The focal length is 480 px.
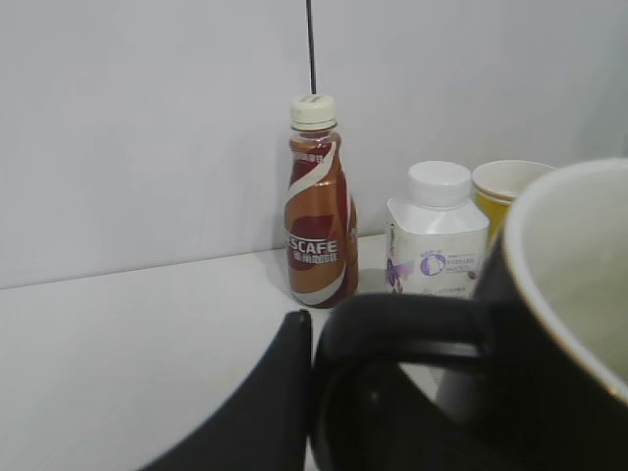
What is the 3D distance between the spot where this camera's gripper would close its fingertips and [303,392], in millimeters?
37

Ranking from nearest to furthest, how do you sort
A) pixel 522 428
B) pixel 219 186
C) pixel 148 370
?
pixel 522 428
pixel 148 370
pixel 219 186

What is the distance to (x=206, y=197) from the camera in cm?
42.0

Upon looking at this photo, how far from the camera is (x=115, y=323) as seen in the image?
0.373 m

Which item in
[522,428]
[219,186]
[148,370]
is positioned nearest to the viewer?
[522,428]

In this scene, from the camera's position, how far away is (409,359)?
3.22 inches

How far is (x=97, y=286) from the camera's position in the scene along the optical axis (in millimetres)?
419

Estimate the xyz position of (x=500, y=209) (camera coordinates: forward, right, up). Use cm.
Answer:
(36.0, 13.8, 0.7)

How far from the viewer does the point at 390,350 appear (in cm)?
8.2

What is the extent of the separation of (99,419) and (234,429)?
0.267 metres

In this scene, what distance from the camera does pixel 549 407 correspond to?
74mm

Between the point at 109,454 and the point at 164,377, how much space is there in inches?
2.31

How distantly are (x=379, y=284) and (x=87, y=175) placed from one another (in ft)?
0.831

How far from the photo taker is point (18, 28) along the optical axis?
33.4cm

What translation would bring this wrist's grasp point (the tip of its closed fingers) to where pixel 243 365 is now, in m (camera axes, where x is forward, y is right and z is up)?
(0.206, -0.050, -0.063)

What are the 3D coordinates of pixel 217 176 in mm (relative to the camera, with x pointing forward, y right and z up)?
(413, -83, 37)

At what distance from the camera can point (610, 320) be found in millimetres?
127

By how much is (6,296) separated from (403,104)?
0.376 meters

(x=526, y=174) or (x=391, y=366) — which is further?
(x=526, y=174)

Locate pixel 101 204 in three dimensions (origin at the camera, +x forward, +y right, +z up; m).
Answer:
(0.405, -0.177, 0.012)

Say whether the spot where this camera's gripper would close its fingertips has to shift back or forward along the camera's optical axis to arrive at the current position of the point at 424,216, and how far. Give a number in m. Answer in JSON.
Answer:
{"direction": "forward", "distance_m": 0.176}

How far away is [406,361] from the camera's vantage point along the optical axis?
82 mm

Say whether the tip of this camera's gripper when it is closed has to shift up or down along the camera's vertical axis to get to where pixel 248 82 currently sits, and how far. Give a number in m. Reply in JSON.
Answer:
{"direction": "up", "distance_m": 0.143}

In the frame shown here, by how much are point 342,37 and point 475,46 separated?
11.6cm

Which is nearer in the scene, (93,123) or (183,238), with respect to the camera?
(93,123)

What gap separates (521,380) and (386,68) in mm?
359
